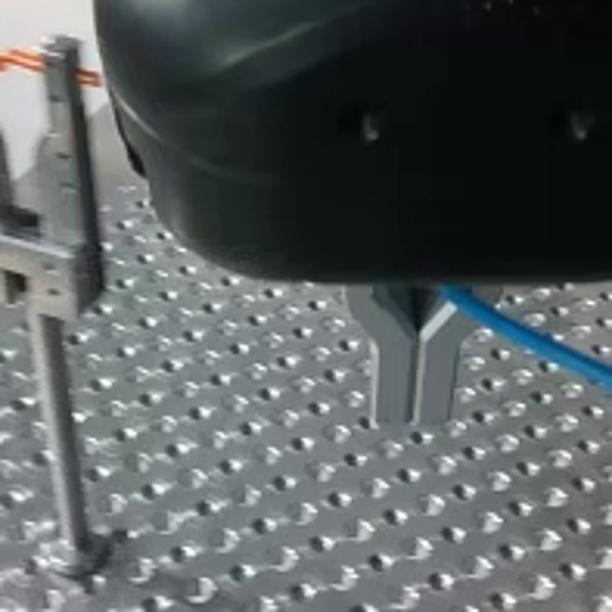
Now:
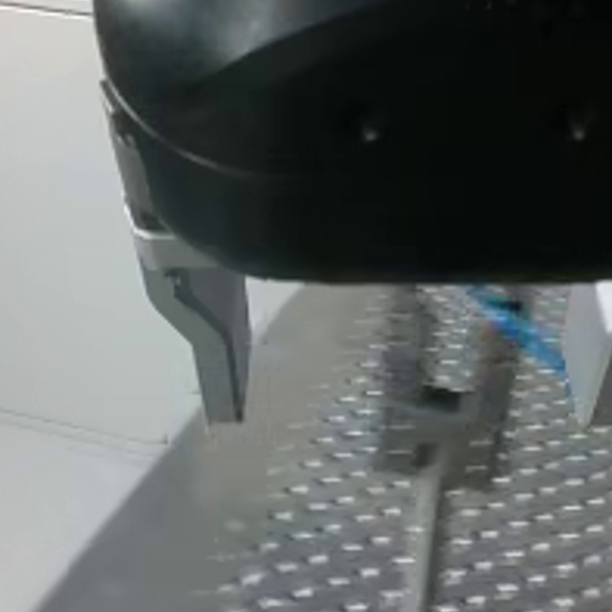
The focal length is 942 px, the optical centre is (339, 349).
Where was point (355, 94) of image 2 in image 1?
on the gripper
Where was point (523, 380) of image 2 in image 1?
hidden
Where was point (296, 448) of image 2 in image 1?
hidden
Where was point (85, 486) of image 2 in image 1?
hidden
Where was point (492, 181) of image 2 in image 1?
on the gripper
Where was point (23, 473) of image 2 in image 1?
out of view
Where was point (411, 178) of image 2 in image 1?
on the gripper
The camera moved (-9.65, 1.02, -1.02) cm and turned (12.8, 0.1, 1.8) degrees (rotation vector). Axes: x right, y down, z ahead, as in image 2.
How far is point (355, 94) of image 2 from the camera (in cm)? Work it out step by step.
Match in image 1: it moves with the camera, so can't triangulate
Depth by eye: about 7.7 cm
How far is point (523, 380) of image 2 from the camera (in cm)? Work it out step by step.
Match in image 1: hidden, so can't triangulate
Depth by eye: about 49.7 cm
